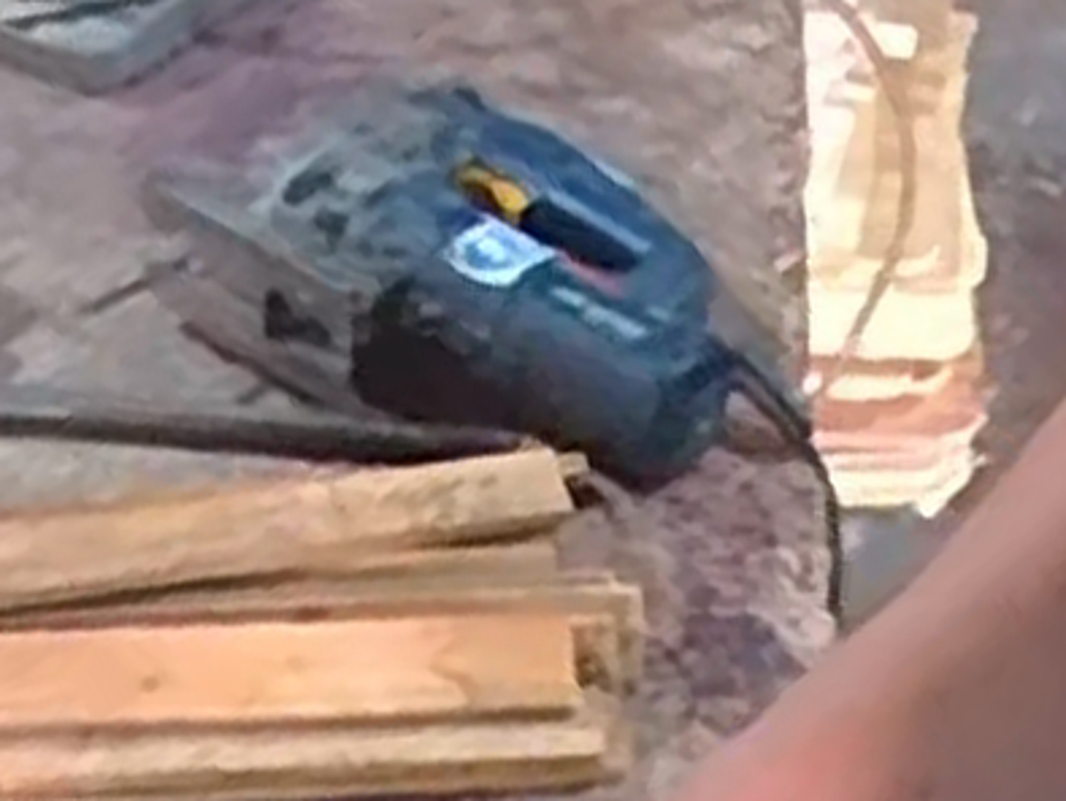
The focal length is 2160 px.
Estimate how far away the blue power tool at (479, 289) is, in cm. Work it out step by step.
Opposite edges: (149, 189), (737, 355)
Real size across the view: about 27.0 cm
Apparent size = sqrt((737 - 149)^2 + (355 - 189)^2) = 611 px
Distance from the camera = focal length * real size / apparent size = 2160 * 27.0 / 611 = 95.5 cm
